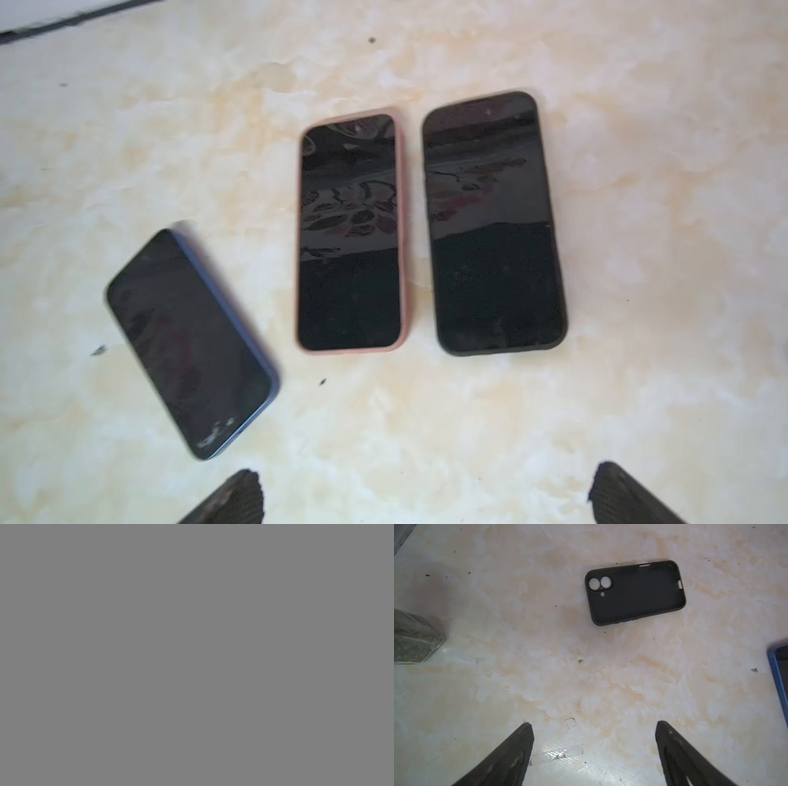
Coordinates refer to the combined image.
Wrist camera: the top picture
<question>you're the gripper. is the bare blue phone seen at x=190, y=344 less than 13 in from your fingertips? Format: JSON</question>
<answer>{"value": true}</answer>
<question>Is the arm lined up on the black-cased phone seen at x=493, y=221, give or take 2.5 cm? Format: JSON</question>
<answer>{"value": false}</answer>
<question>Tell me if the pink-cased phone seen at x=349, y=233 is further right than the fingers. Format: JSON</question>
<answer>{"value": false}</answer>
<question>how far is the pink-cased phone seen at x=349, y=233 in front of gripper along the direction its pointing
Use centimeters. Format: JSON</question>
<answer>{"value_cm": 15.0}</answer>
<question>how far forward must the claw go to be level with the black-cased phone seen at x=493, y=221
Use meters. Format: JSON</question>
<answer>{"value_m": 0.137}</answer>
